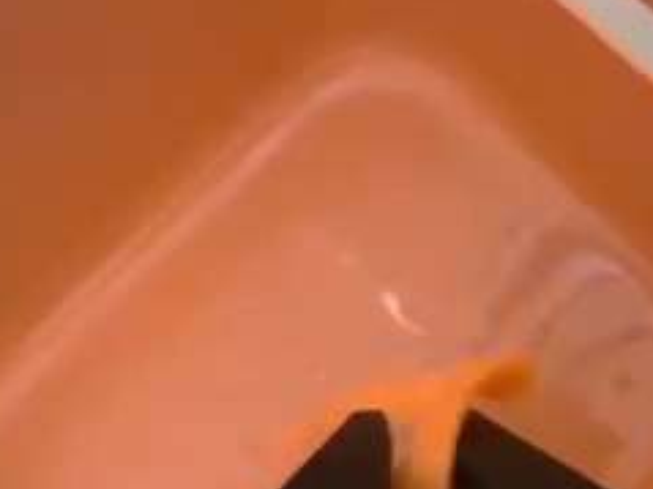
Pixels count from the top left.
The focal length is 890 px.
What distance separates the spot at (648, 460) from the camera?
0.172 m.
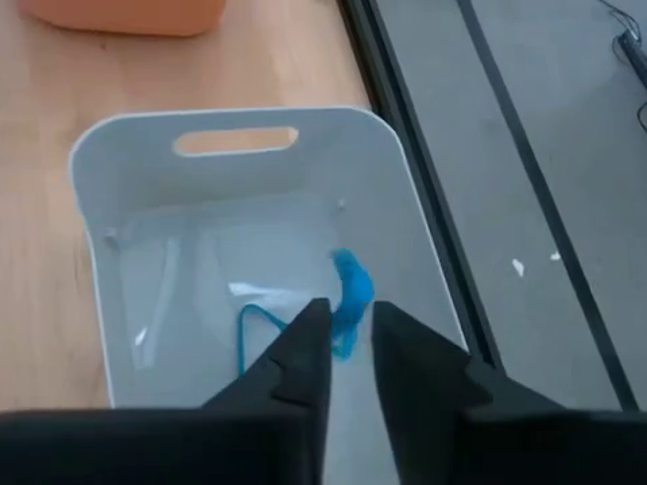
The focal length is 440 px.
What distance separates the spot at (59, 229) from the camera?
0.219 m.
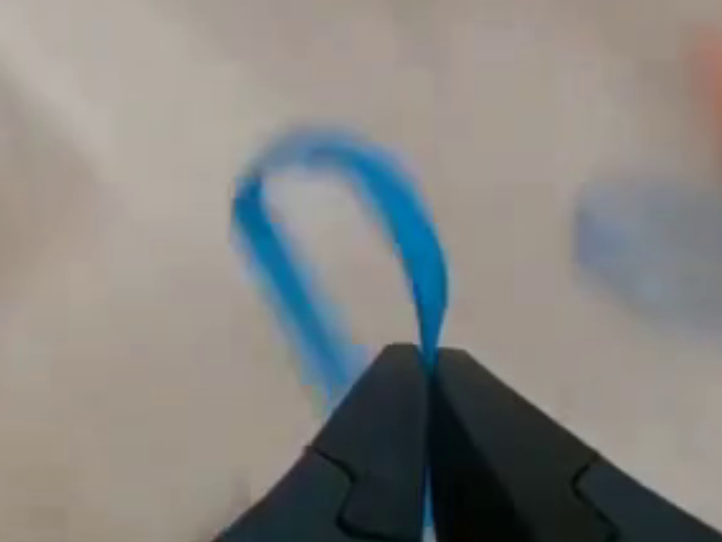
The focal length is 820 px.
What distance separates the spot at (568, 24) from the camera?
0.260 m.
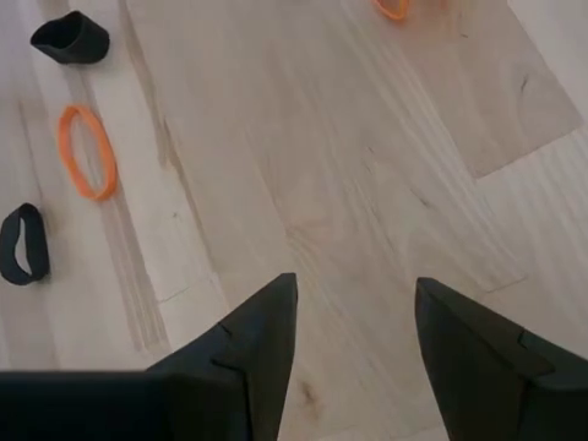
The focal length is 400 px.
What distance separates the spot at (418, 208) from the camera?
0.178 m.
